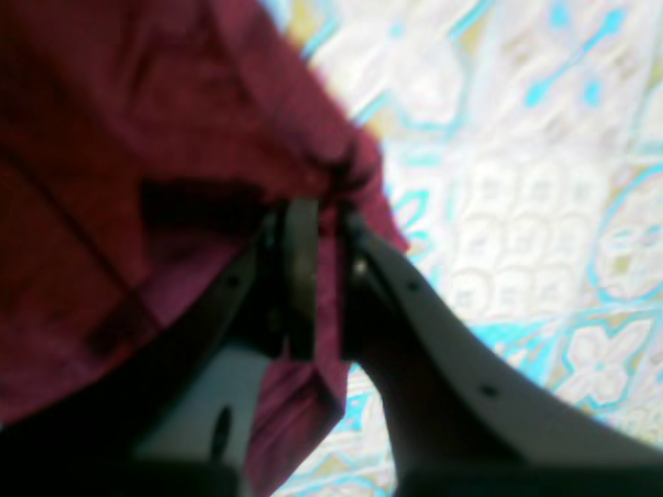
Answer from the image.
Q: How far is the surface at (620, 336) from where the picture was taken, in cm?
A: 24.3 cm
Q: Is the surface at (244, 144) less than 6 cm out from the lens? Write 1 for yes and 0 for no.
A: 0
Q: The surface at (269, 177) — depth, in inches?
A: 5.1 in
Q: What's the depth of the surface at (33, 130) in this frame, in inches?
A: 4.1 in
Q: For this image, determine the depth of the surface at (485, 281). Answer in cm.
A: 19.2 cm
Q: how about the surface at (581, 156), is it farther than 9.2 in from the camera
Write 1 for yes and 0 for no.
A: 0
